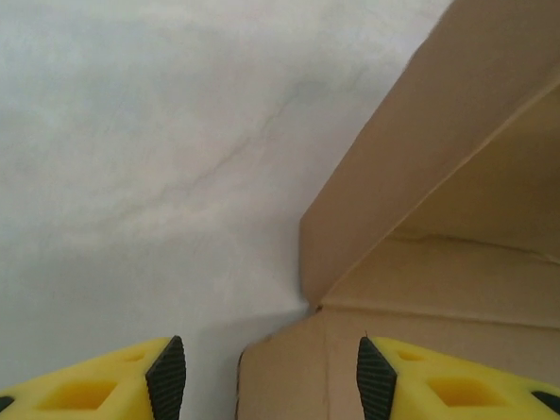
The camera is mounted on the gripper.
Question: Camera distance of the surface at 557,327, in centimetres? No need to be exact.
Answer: 23 cm

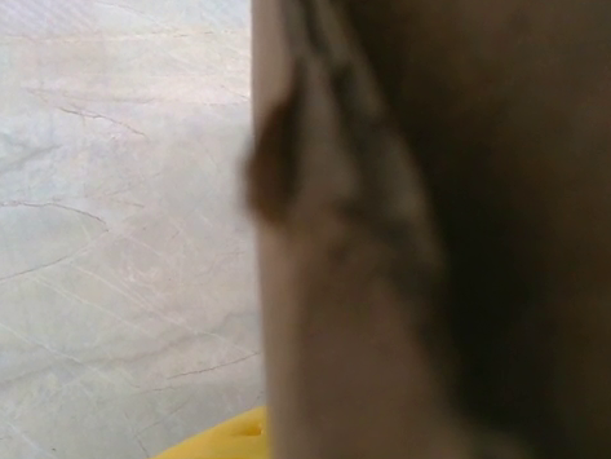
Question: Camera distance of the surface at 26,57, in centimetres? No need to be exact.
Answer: 28 cm

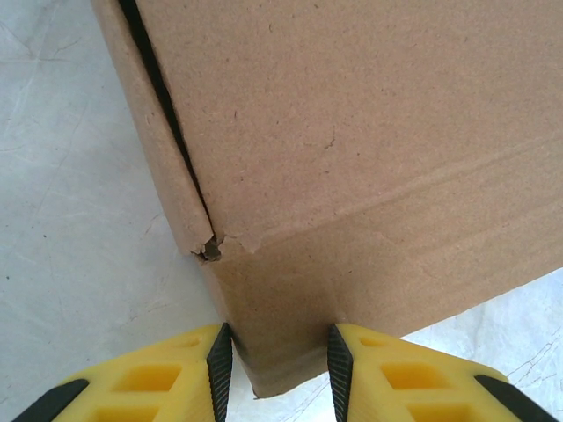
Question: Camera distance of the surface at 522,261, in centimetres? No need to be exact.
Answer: 12 cm

